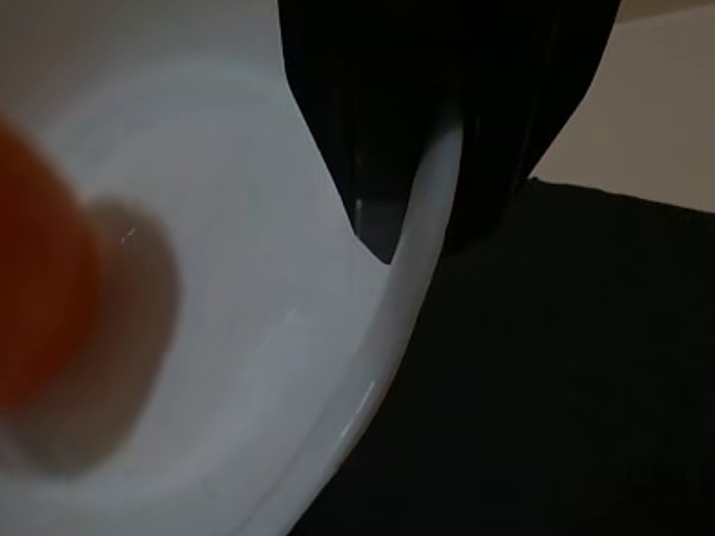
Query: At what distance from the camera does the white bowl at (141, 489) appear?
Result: 128 millimetres or so.
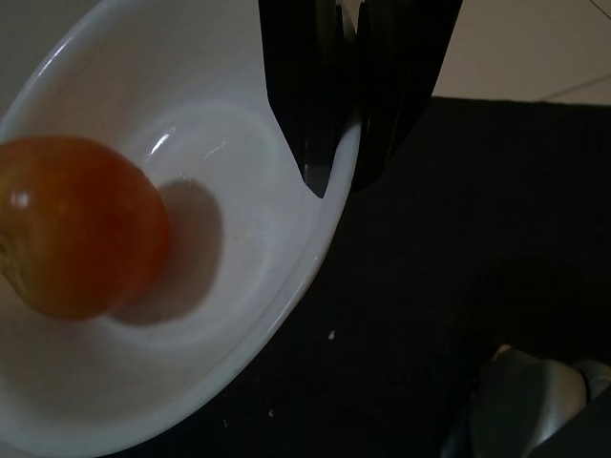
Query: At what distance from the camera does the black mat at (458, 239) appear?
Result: 465 millimetres or so.
